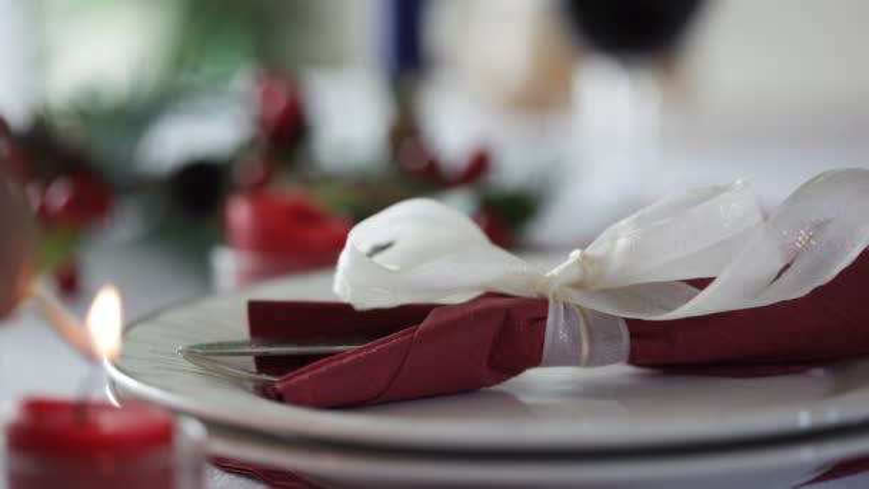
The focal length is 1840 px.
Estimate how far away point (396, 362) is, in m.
0.46
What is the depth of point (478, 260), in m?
0.50
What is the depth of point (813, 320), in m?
0.50
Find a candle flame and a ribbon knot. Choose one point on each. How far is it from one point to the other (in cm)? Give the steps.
Candle flame: pixel (106, 322), depth ≈ 41.7 cm
Ribbon knot: pixel (563, 276), depth ≈ 48.7 cm
Gap across the image ≈ 10.9 cm
Depth gap = 48.7 − 41.7 = 7.0 cm
Total distance = √(gap across the image² + depth gap²) = √(10.9² + 7.0²) = 13.0 cm
